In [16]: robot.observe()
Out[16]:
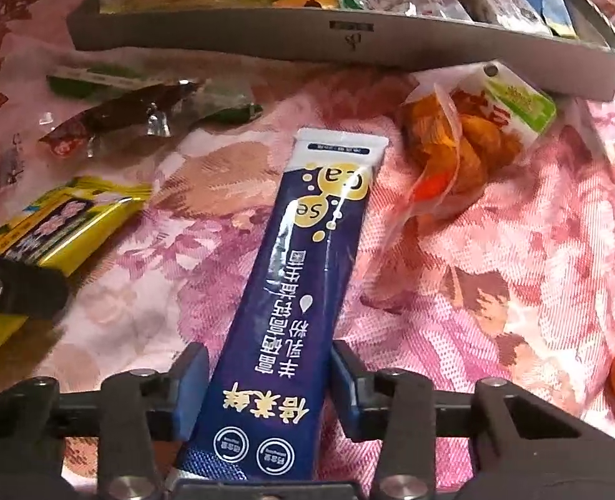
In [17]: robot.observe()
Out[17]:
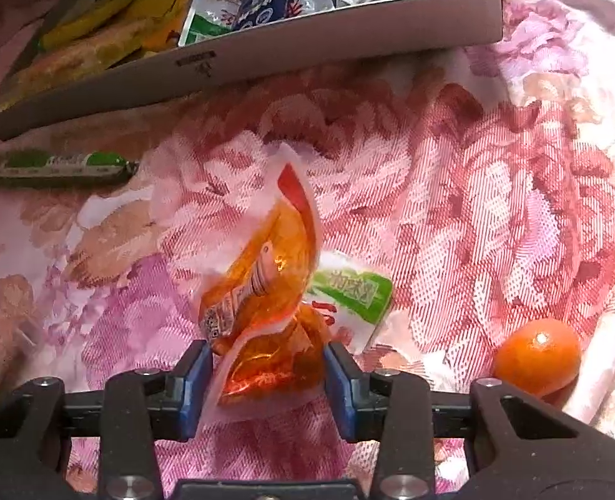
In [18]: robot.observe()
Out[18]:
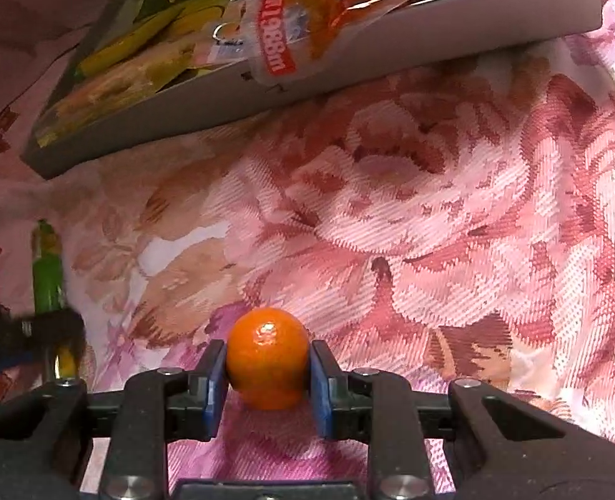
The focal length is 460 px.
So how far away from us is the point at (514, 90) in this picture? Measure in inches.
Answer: It's about 7.5 inches away.
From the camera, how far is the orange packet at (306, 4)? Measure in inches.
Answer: I'd estimate 6.7 inches.
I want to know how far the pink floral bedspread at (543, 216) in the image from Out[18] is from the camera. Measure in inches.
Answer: The camera is 6.4 inches from the pink floral bedspread at (543, 216) in the image from Out[18].
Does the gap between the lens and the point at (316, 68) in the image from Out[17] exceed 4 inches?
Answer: yes
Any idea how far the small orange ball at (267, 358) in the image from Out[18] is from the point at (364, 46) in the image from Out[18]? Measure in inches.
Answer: Approximately 5.6 inches.
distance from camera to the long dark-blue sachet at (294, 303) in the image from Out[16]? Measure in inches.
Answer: That's 6.2 inches.
